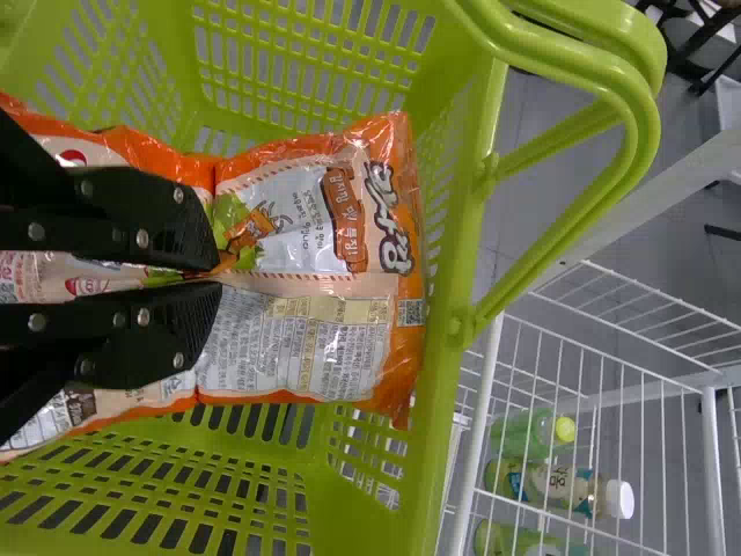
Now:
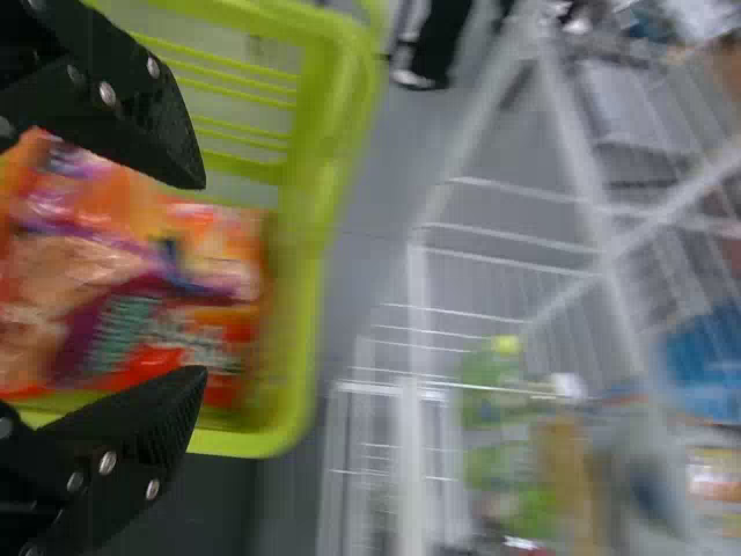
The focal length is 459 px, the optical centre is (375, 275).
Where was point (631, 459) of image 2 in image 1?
out of view
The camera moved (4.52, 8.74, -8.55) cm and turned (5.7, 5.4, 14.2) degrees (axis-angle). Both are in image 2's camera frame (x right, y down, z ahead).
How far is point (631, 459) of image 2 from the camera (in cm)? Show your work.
Same point in image 1: out of view, so can't triangulate
Depth ≈ 33.9 cm
